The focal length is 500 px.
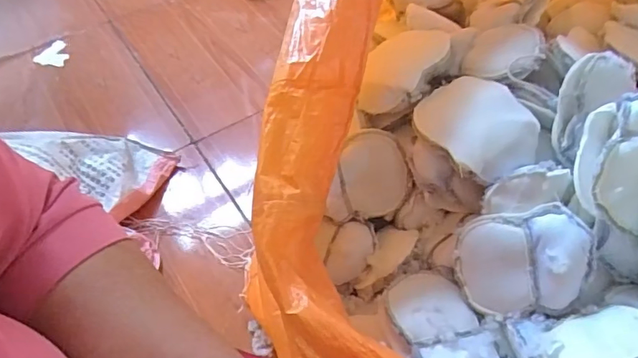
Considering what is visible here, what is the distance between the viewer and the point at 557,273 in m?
0.615

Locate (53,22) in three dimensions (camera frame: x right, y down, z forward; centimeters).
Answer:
(-73.8, -43.5, 137.7)

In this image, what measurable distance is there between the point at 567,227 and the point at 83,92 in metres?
1.111

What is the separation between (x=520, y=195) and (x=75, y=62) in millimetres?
1145

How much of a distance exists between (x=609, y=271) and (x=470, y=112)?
0.281 meters

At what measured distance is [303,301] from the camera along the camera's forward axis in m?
0.555

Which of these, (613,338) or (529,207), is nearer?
(613,338)

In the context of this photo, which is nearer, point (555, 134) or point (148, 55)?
point (555, 134)

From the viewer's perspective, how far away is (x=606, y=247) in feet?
2.148

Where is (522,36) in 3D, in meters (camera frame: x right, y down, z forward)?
(0.322, -0.227, 0.786)

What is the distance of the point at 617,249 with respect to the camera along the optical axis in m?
0.654

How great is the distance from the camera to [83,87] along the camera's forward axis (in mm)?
1236

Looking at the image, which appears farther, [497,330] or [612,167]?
[497,330]

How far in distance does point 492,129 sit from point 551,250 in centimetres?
18.2

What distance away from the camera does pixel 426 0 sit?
99.2 centimetres

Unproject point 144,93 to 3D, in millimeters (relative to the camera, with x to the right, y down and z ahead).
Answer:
(-430, -211, 1221)

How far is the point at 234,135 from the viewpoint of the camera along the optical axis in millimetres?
1146

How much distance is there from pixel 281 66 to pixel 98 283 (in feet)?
1.370

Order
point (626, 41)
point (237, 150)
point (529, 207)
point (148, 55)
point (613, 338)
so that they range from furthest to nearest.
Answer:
point (148, 55), point (237, 150), point (626, 41), point (529, 207), point (613, 338)

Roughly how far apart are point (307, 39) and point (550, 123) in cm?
37.8

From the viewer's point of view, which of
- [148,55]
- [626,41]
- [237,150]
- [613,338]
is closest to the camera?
[613,338]

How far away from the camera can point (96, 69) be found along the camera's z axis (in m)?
1.274

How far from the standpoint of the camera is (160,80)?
1.247 metres
